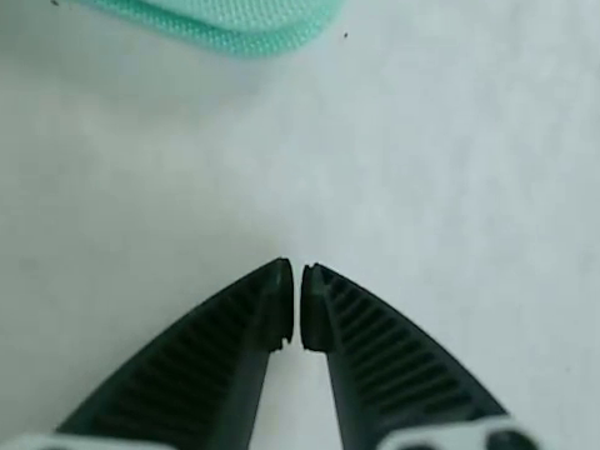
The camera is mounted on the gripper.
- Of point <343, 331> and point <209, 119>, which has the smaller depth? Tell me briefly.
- Point <343, 331>.
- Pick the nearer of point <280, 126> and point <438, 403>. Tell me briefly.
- Closer: point <438, 403>
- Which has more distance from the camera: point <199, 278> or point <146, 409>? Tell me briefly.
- It's point <199, 278>.
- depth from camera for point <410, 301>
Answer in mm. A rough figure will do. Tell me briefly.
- Looks like 178mm.
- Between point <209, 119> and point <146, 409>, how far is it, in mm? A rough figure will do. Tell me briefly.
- 94mm
